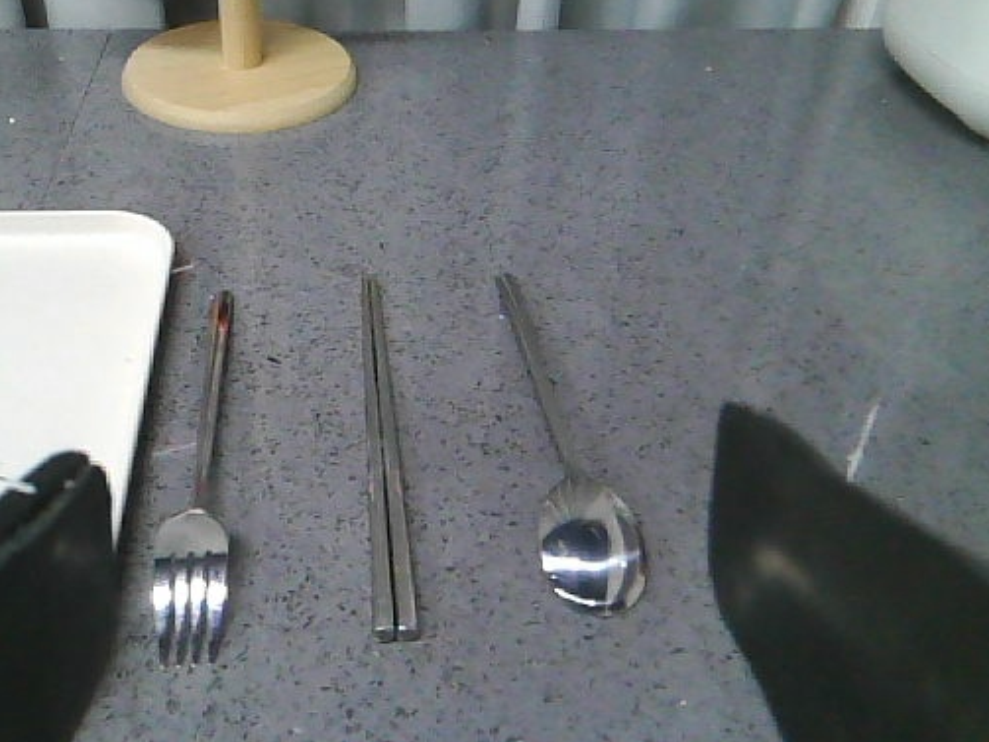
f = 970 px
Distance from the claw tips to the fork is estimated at 0.231 metres.
